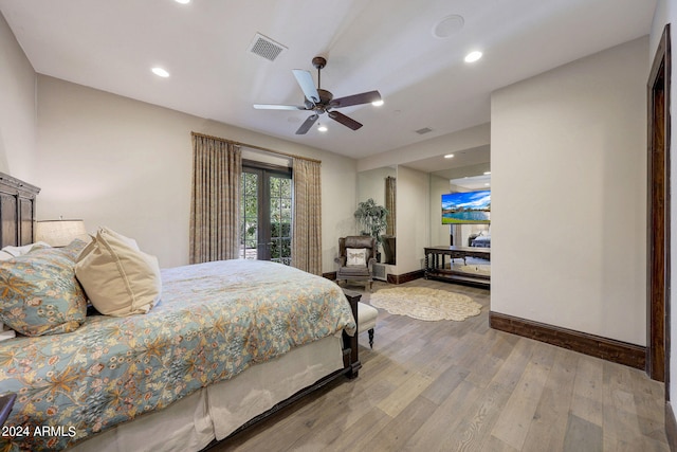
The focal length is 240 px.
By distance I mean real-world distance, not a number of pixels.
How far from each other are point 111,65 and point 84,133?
95 cm

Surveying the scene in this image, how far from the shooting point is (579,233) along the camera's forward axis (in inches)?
92.7

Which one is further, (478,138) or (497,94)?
(478,138)

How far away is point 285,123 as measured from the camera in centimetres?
383

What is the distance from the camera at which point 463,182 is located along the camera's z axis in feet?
19.1

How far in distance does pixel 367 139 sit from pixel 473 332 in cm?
348

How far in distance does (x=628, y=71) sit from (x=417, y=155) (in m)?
2.77

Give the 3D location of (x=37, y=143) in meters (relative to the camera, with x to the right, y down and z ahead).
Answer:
(-3.22, -0.88, 2.59)

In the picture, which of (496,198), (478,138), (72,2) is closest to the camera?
(72,2)

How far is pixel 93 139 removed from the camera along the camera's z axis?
9.43 ft

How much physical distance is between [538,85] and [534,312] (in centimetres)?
242

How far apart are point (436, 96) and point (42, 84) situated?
443cm

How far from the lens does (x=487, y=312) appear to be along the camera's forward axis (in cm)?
336

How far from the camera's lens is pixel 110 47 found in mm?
2201

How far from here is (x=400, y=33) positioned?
2.04 metres

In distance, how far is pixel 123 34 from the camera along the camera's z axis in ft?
6.76

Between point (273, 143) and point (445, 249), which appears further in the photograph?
point (445, 249)

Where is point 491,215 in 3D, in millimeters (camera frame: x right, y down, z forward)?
(1813, -125, 2875)

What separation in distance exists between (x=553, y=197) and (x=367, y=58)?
2.34 metres

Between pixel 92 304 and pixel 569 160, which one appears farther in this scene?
pixel 569 160

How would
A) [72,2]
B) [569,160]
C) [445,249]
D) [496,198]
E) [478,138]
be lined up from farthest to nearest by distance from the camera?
[445,249] > [478,138] > [496,198] > [569,160] > [72,2]

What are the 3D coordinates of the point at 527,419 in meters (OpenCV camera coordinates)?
(1.22, 1.25, 1.57)

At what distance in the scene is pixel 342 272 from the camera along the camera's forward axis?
15.1 ft
